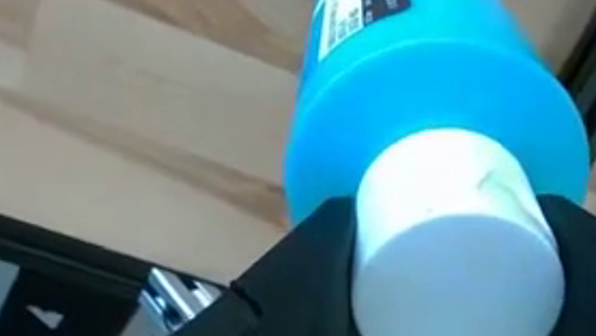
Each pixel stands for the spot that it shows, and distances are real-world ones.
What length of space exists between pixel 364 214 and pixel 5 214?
0.23 meters

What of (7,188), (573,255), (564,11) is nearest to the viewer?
(573,255)

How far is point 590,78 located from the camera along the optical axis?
0.22m

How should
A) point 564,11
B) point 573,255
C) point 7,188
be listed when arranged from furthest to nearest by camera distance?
point 7,188
point 564,11
point 573,255

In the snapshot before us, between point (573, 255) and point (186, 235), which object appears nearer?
point (573, 255)

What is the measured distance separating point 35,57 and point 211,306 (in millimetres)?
203

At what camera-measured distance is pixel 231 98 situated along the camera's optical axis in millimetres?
256

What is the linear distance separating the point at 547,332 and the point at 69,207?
0.23 m

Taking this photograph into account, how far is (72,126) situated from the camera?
265mm

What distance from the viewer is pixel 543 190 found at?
0.11 m

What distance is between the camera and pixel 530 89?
101 mm

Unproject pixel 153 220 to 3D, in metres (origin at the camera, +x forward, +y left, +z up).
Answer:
(0.284, 0.054, -0.020)

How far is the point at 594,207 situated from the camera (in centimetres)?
26.3

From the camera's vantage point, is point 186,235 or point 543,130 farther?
point 186,235

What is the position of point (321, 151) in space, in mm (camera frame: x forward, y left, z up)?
(107, -4, 3)

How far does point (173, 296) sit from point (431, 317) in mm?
218

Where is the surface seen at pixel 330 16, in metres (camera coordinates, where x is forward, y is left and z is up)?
(0.135, -0.007, 0.029)

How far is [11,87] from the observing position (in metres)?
0.26

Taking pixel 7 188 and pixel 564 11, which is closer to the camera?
pixel 564 11

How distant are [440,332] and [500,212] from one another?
0.059ft

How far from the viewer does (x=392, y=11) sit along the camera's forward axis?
0.377ft

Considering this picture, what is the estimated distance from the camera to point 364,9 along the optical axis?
0.396 ft
